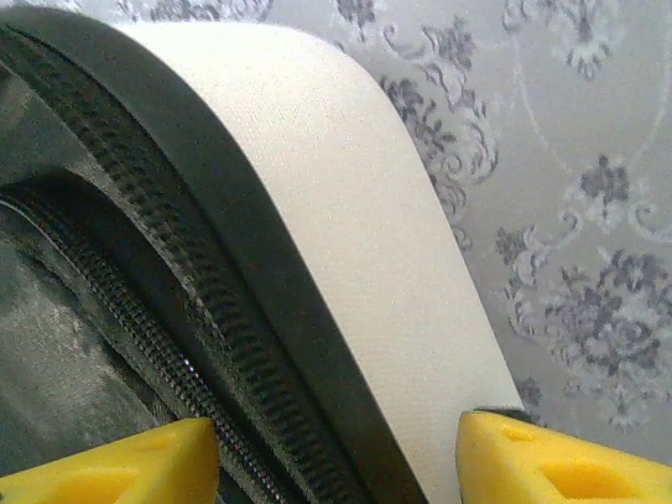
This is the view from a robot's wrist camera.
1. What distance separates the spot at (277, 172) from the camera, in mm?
81mm
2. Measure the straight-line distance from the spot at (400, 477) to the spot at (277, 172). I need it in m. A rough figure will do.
0.05m
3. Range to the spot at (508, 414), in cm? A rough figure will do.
10cm
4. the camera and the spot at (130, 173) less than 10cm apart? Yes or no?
yes
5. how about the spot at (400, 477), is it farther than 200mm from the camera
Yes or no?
no
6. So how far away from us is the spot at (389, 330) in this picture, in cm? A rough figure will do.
9cm
